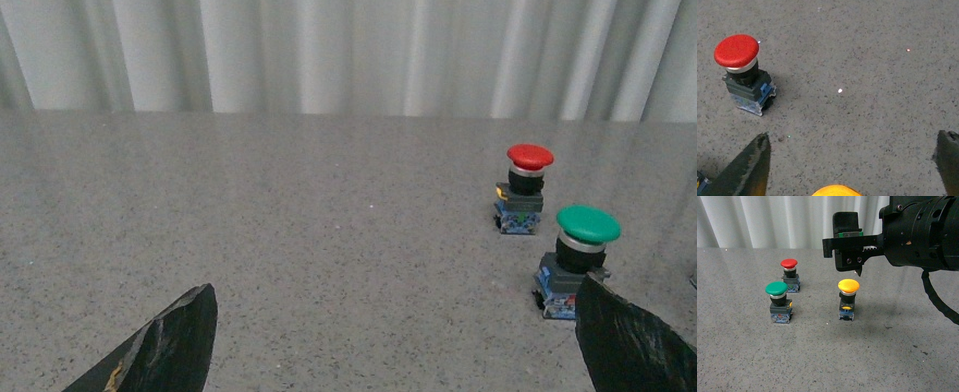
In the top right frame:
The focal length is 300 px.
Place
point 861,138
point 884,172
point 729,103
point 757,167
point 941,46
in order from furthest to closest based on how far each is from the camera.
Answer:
point 941,46 > point 729,103 > point 861,138 > point 884,172 > point 757,167

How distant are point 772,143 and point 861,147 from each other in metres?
0.08

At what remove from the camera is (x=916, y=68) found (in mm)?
322

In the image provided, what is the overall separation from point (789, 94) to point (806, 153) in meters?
0.07

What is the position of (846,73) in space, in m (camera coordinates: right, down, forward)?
(0.020, -0.027, 0.323)

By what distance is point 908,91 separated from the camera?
0.30 meters

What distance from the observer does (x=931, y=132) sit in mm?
272

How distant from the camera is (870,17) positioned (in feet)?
1.26

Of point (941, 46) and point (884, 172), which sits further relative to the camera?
point (941, 46)

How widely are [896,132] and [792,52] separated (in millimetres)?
155

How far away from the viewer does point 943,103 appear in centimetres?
29.1

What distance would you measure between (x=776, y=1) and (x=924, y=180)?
314 millimetres

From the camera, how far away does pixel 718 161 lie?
26.3 cm

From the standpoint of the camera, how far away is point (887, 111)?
0.946 feet

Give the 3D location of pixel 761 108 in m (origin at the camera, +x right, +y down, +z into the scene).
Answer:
(-0.064, 0.009, 0.285)

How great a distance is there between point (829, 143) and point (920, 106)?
9.6cm

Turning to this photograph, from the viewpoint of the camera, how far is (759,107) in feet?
0.92

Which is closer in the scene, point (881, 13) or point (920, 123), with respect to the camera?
point (920, 123)

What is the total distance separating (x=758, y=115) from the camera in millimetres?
291

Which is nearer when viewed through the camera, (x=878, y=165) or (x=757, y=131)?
(x=878, y=165)

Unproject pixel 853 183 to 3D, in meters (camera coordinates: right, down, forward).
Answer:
(0.021, 0.069, 0.247)

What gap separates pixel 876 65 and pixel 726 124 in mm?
171

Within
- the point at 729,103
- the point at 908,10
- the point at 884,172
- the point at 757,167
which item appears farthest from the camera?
the point at 908,10
